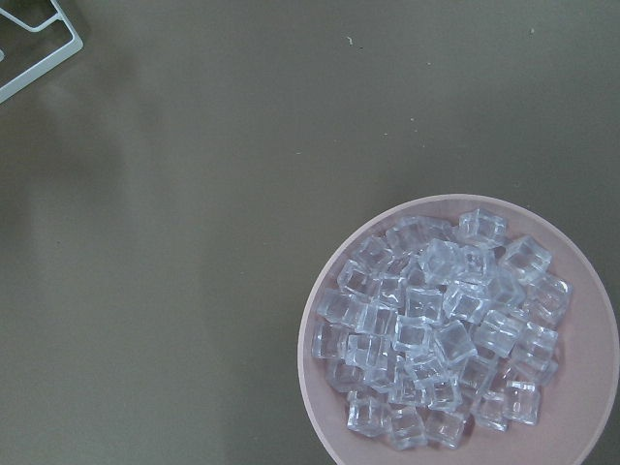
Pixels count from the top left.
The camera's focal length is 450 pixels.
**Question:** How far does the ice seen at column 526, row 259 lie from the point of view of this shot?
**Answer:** about 30 cm

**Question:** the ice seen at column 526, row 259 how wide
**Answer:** about 3 cm

